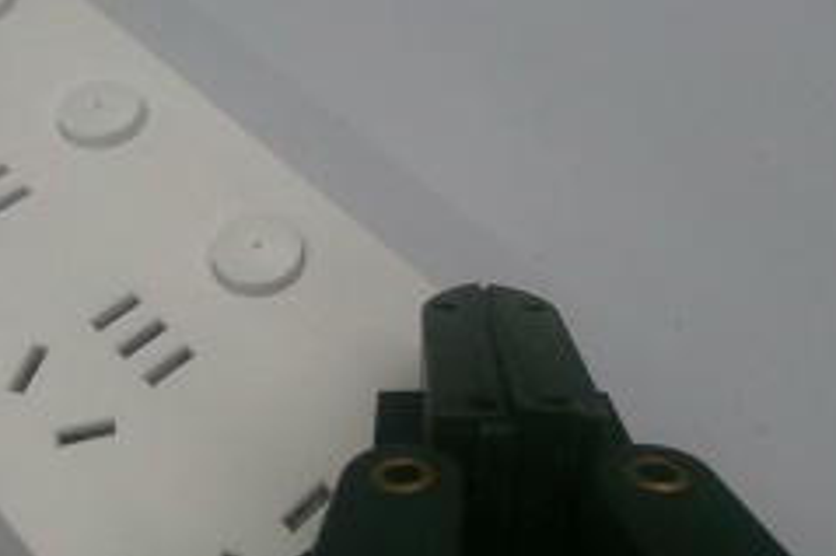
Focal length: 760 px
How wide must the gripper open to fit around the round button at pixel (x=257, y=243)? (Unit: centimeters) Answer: 1.4 cm
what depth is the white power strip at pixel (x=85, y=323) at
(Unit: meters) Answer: 0.111 m
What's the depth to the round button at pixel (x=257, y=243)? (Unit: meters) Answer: 0.120 m
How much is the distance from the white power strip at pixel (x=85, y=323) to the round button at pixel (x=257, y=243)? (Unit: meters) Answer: 0.028 m
